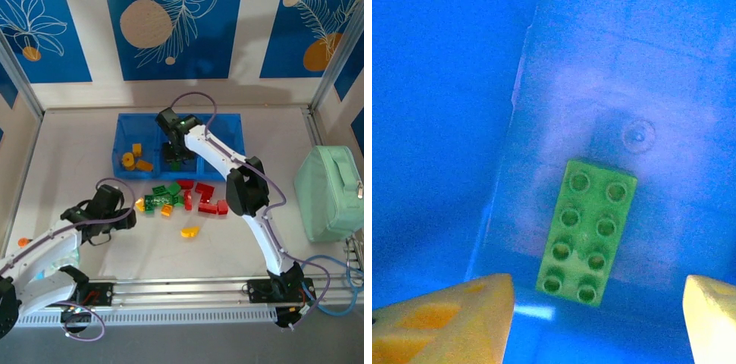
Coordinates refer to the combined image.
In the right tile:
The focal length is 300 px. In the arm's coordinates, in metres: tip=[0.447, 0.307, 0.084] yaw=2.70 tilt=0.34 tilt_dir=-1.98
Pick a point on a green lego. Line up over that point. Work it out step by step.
Green lego: pixel (586, 242)
Spot straight below the gripper: (600, 248)
Offset right in the image ~ -0.006 m
Offset up in the image ~ 0.003 m
Image right, in the arm's axes = (cos(yaw), sin(yaw)) = (cos(2.70), sin(2.70)) = (-0.904, 0.427)
Image up, in the arm's axes = (-sin(yaw), cos(yaw)) = (-0.427, -0.904)
Move = offset right * image right + offset up * image up = -0.006 * (-0.904, 0.427) + 0.003 * (-0.427, -0.904) = (0.004, -0.005) m
Goal = tip + move = (0.447, 0.307) + (0.004, -0.005) = (0.451, 0.302) m
Length of the move = sqrt(0.004**2 + (-0.005)**2) = 0.006 m
Lined up before moving (within 0.02 m)? 0.006 < 0.02, so yes
